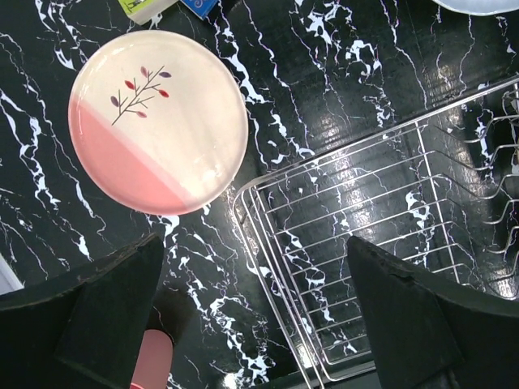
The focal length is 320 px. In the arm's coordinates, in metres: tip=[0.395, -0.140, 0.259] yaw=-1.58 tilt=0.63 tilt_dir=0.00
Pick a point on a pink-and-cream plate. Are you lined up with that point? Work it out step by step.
Pink-and-cream plate: at (157, 113)
Where the gripper would land if lowered vertically: (260, 165)
Error right in the picture ≈ -0.121 m
Error up in the picture ≈ 0.060 m
Picture right, in the arm's axes = (cos(yaw), sin(yaw)) = (cos(-1.58), sin(-1.58)) = (-0.009, -1.000)
Picture up, in the arm's axes = (-sin(yaw), cos(yaw)) = (1.000, -0.009)
Move = error right × picture right + error up × picture up = -0.121 × (-0.009, -1.000) + 0.060 × (1.000, -0.009) = (0.061, 0.120) m
New position = tip + move = (0.395, -0.140) + (0.061, 0.120) = (0.456, -0.020) m
Length of the move = √(0.061² + 0.120²) = 0.135 m
Lined up (within 0.02 m)? 0.135 ≥ 0.02, so no
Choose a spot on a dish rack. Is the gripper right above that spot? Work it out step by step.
Dish rack: at (426, 188)
Where the gripper would land if lowered vertically: (260, 165)
Error right in the picture ≈ 0.205 m
Error up in the picture ≈ -0.026 m
Picture right, in the arm's axes = (cos(yaw), sin(yaw)) = (cos(-1.58), sin(-1.58)) = (-0.009, -1.000)
Picture up, in the arm's axes = (-sin(yaw), cos(yaw)) = (1.000, -0.009)
Move = error right × picture right + error up × picture up = 0.205 × (-0.009, -1.000) + (-0.026) × (1.000, -0.009) = (-0.028, -0.205) m
New position = tip + move = (0.395, -0.140) + (-0.028, -0.205) = (0.367, -0.345) m
Length of the move = √((-0.028)² + (-0.205)²) = 0.207 m
Lined up (within 0.02 m)? 0.207 ≥ 0.02, so no
